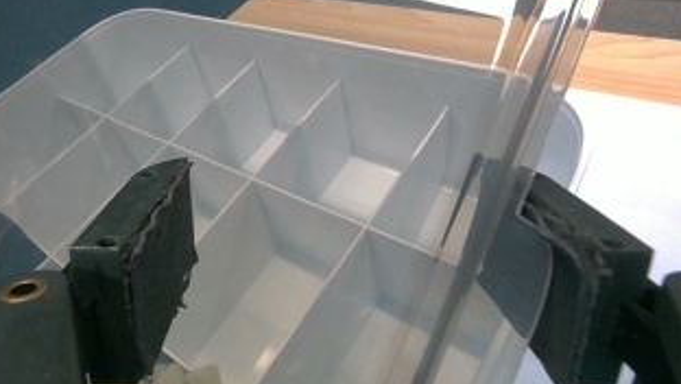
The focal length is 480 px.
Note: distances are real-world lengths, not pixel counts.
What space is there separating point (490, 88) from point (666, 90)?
16.4 cm

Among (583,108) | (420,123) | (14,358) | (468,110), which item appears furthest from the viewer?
(583,108)

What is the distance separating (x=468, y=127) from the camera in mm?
224

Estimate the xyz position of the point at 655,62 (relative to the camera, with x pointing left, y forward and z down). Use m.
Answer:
(-0.203, 0.321, -0.085)

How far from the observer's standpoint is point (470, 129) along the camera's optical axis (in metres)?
0.224

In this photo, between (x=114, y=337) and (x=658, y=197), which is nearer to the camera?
(x=114, y=337)

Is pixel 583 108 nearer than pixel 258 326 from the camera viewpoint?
No

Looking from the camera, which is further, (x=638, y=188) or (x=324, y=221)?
(x=638, y=188)

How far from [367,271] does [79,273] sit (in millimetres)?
141

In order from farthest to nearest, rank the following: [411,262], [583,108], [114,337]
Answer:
[583,108] > [411,262] > [114,337]

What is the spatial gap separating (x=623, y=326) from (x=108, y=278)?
0.079 m

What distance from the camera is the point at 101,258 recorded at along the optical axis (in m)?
0.069

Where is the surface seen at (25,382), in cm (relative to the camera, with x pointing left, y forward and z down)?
(3.5, 5.0, 2.1)

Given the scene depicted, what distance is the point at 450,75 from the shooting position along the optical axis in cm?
21.5

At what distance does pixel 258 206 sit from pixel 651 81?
0.850 feet

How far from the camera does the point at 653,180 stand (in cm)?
24.4

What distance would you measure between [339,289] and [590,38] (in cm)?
28.2

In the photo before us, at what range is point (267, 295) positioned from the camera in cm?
23.6

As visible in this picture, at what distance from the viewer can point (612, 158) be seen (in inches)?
10.14

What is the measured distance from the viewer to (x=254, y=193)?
219mm

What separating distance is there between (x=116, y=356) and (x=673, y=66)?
359 mm

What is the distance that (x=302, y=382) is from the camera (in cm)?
17.8

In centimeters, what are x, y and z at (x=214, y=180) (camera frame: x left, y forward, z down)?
(6.4, 23.5, -0.6)
